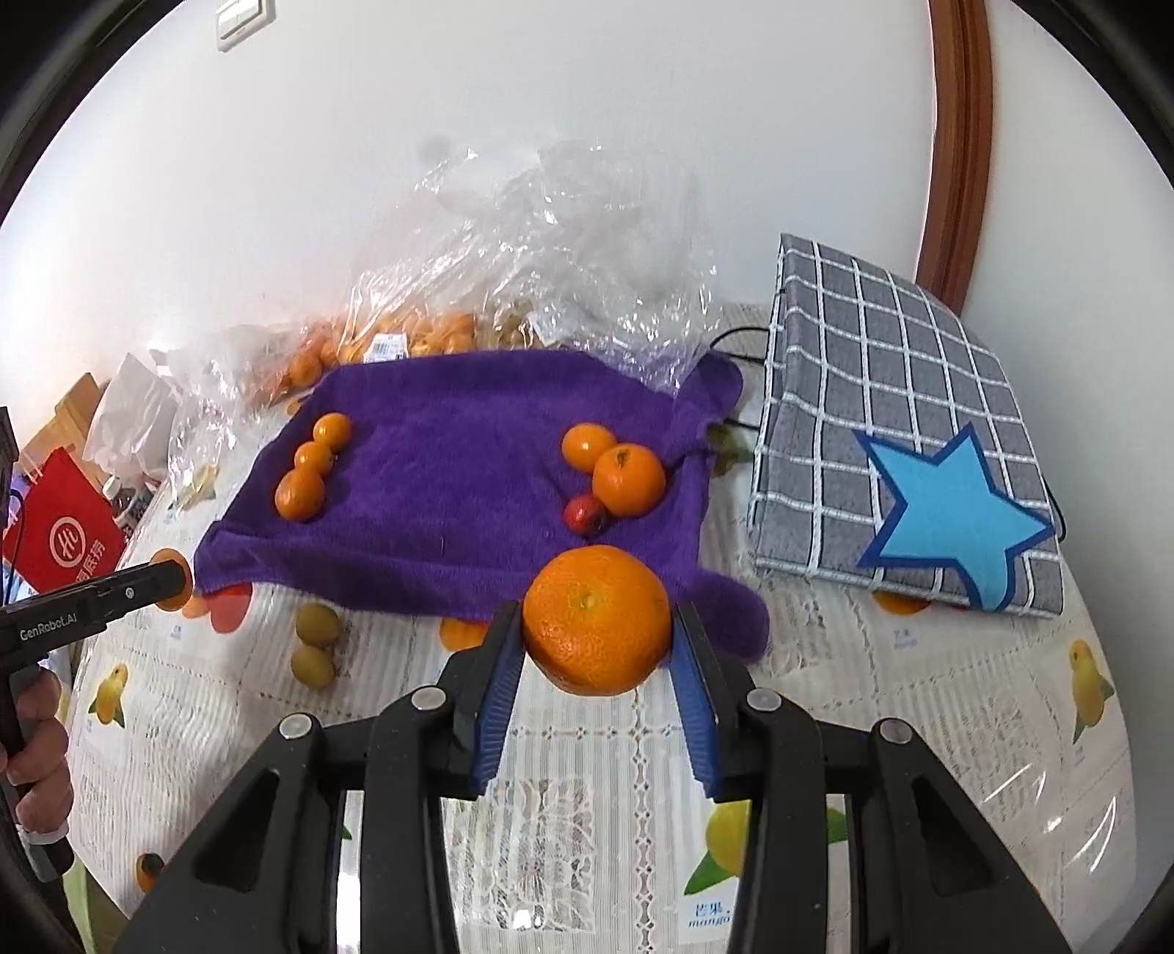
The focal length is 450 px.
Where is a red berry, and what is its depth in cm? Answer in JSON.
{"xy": [585, 514], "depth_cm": 25.0}
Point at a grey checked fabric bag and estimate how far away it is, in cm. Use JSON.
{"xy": [878, 382], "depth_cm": 28.8}
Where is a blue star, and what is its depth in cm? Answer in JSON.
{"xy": [947, 518], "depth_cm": 21.9}
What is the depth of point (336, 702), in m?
0.202
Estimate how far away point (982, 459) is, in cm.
23.9
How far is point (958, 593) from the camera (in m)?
0.191
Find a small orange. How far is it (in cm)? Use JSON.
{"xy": [629, 481], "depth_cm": 24.6}
